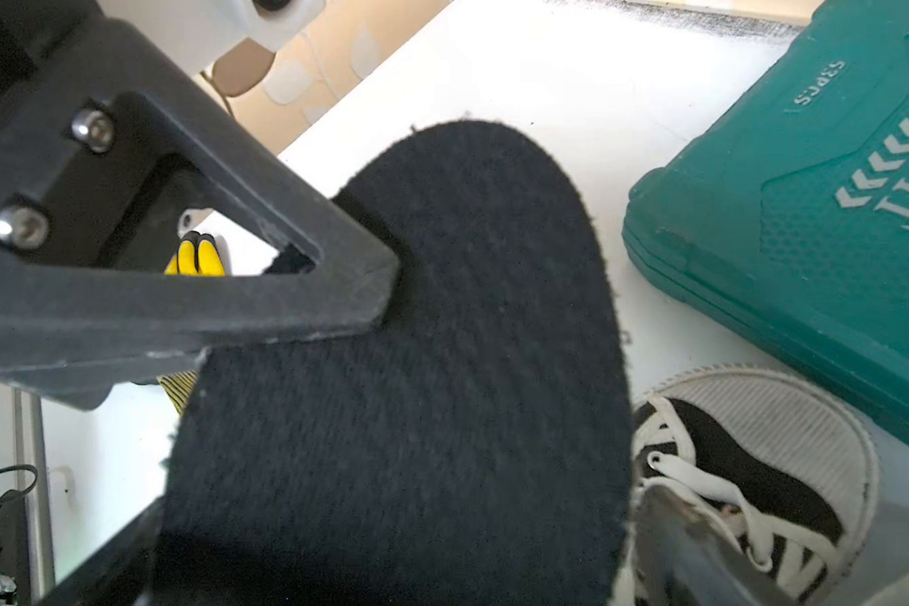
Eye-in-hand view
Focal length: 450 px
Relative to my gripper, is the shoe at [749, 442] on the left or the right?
right

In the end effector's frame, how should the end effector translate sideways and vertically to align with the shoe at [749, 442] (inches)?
right 6.2, down 2.8

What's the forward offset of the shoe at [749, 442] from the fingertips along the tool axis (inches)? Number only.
3.5

